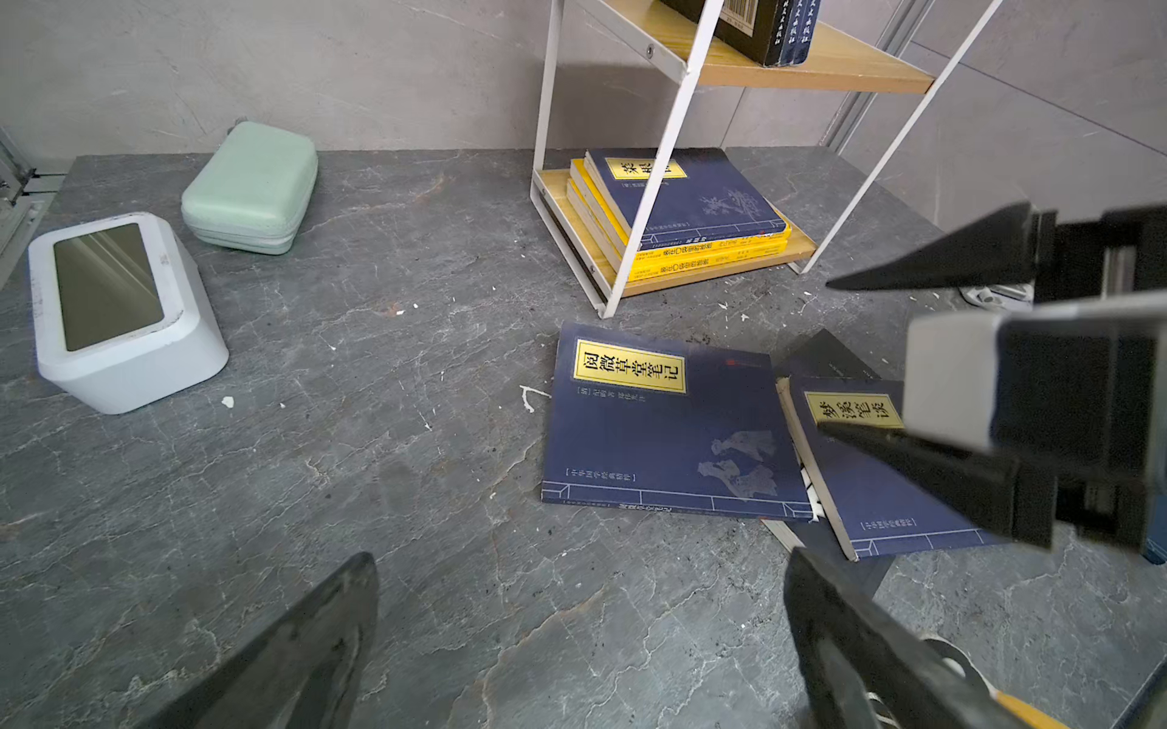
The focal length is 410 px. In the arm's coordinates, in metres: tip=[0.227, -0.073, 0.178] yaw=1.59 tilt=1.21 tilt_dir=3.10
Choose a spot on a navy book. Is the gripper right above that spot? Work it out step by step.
Navy book: pixel (666, 436)
Going straight down, the gripper lands at: (528, 677)
Offset right in the image ≈ 0.094 m
Offset up in the image ≈ 0.138 m
Image right, in the arm's axes = (cos(yaw), sin(yaw)) = (cos(1.59), sin(1.59)) = (-0.019, 1.000)
Image up, in the arm's axes = (-sin(yaw), cos(yaw)) = (-1.000, -0.019)
Move = offset right × image right + offset up × image up = 0.094 × (-0.019, 1.000) + 0.138 × (-1.000, -0.019) = (-0.140, 0.091) m
New position = tip + move = (0.227, -0.073) + (-0.140, 0.091) = (0.087, 0.018) m
Distance to move = √((-0.140)² + 0.091²) = 0.167 m
Lined up (within 0.02 m)? 0.167 ≥ 0.02, so no
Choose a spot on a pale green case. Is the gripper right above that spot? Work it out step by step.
Pale green case: pixel (245, 201)
Going straight down, the gripper lands at: (528, 677)
Offset right in the image ≈ -0.265 m
Offset up in the image ≈ 0.292 m
Image right, in the arm's axes = (cos(yaw), sin(yaw)) = (cos(1.59), sin(1.59)) = (-0.019, 1.000)
Image up, in the arm's axes = (-sin(yaw), cos(yaw)) = (-1.000, -0.019)
Move = offset right × image right + offset up × image up = -0.265 × (-0.019, 1.000) + 0.292 × (-1.000, -0.019) = (-0.287, -0.271) m
New position = tip + move = (0.227, -0.073) + (-0.287, -0.271) = (-0.060, -0.344) m
Distance to move = √((-0.287)² + (-0.271)²) = 0.395 m
Lined up (within 0.02 m)? 0.395 ≥ 0.02, so no
